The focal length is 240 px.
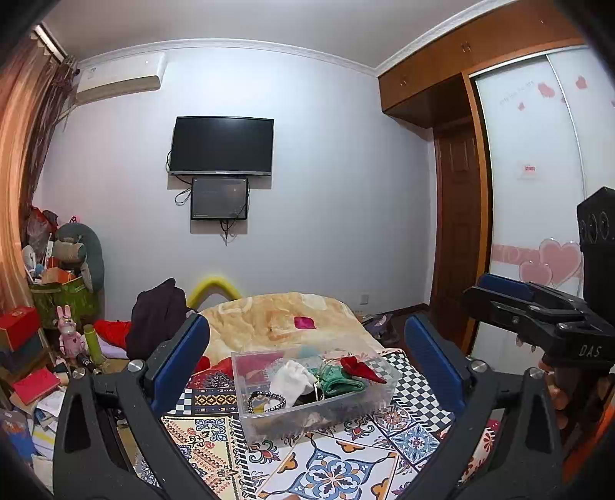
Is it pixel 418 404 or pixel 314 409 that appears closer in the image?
pixel 314 409

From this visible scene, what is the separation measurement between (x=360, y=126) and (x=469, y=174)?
113.6 cm

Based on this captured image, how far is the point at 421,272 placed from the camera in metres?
2.35

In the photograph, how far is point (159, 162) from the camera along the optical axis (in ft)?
4.49

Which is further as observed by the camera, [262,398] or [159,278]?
[159,278]

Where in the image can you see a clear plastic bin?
(268, 419)

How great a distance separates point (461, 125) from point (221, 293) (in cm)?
265.6

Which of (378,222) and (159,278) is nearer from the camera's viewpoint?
(159,278)

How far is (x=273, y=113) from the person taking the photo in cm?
161.6

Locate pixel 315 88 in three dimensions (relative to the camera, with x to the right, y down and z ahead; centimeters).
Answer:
(6.2, -137.7, 170.6)

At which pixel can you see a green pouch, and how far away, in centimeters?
[342, 382], 29.4 centimeters

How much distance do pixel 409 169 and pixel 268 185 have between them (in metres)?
1.44

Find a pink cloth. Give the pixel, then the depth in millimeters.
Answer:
[304,322], 929 millimeters

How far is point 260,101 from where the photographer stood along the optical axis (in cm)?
156.5

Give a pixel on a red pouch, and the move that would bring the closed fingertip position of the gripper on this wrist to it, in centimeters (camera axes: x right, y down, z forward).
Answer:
[359,367], offset (8.0, 15.2, 20.2)

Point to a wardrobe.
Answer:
[538,173]

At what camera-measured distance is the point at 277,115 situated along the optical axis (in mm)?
1630

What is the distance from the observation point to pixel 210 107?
4.729 ft

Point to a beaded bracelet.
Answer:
[267, 400]

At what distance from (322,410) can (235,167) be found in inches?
61.03

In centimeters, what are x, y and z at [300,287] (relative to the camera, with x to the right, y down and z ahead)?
(-5.9, 30.7, 185.9)

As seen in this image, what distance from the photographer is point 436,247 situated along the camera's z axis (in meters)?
2.27

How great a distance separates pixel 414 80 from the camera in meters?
1.48
